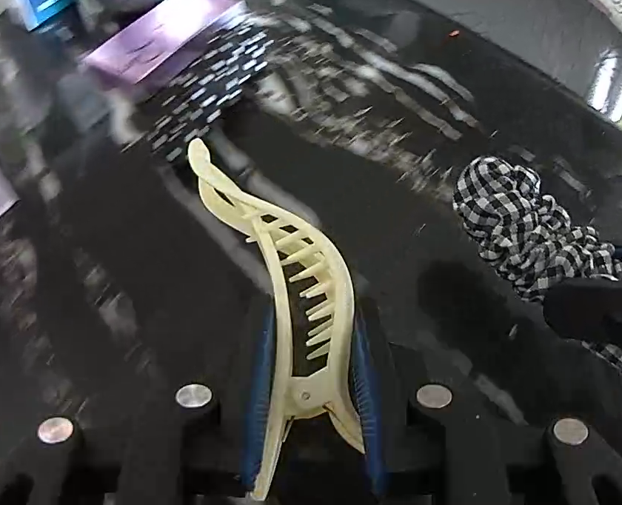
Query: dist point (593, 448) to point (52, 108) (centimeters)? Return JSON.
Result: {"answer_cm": 28.2}
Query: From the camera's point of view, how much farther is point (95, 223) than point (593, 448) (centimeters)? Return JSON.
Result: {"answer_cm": 12.2}
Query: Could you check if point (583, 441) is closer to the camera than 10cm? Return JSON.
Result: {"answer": true}
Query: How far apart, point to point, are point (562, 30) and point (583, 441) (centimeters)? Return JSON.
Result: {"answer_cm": 40.0}
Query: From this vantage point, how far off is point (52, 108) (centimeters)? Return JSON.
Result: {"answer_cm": 22.5}
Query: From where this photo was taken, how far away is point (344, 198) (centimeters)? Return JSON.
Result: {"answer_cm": 19.3}
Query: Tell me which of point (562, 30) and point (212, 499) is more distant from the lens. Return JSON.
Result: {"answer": "point (562, 30)"}
